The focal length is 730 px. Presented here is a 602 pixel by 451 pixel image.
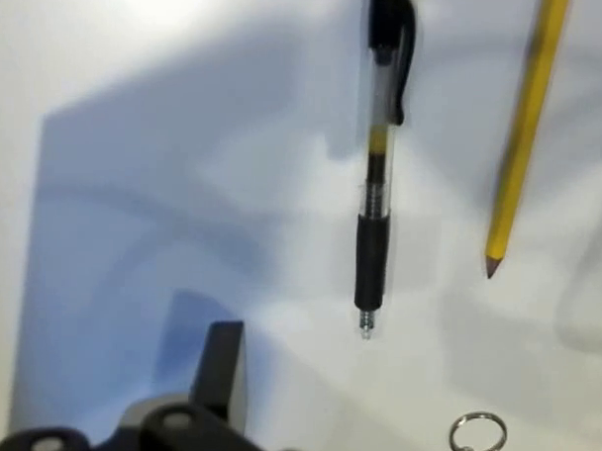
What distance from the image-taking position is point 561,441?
12.37 inches

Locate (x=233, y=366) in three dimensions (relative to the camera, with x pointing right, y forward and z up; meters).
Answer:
(-0.013, 0.134, -0.026)

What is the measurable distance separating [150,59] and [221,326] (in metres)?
0.124

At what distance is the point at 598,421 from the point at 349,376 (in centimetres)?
11.1

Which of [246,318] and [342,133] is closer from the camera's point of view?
[342,133]

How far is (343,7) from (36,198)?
0.128 metres

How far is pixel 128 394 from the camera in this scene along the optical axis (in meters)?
0.304

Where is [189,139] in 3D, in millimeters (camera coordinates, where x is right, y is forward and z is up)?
(-39, 255, 30)

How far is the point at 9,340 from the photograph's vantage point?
0.293 metres

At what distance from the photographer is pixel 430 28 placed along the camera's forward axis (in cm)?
23.7

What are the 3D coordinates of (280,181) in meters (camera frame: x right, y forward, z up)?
(-0.007, 0.261, 0.016)

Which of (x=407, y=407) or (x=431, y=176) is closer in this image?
(x=431, y=176)

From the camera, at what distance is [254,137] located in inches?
10.02

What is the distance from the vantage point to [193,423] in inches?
4.46

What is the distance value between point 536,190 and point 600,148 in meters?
0.025

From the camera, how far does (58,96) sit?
248mm

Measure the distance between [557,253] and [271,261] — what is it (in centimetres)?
10.8

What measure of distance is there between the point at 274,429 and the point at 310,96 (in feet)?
0.488

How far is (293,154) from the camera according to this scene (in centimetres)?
25.7

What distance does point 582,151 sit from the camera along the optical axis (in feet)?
0.838
